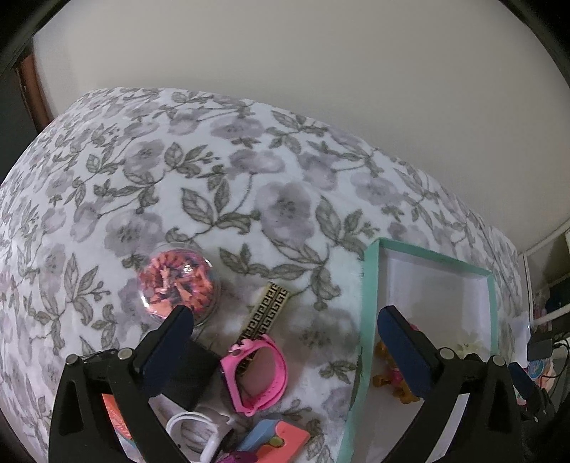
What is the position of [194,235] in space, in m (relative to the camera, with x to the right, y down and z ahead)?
(-0.085, -0.009, 0.197)

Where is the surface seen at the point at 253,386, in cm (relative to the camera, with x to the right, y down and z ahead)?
(-2.5, 11.5, 15.0)

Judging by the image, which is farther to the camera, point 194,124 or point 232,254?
point 194,124

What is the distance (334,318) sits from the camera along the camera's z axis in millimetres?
186

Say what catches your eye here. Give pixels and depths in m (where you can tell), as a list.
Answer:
- floral blanket (214,178): 0.227 m
- gold key-pattern bar (267,312): 0.166 m
- pink watch band (258,370)
- clear dome (180,283)

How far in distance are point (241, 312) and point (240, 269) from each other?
0.039m

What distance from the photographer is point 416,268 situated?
0.220 metres

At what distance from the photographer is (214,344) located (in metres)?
0.160

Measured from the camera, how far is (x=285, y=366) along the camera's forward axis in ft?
0.477

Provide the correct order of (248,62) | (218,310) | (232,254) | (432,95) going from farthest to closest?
1. (248,62)
2. (432,95)
3. (232,254)
4. (218,310)

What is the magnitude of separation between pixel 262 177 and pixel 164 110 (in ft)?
0.778

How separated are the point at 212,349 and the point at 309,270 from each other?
0.112 meters

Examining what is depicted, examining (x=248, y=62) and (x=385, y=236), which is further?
(x=248, y=62)

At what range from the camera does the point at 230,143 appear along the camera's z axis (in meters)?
0.259

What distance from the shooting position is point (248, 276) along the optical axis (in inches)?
7.47

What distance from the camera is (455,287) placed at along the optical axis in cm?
21.8

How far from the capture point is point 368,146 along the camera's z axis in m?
0.307

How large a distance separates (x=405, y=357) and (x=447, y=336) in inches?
7.60
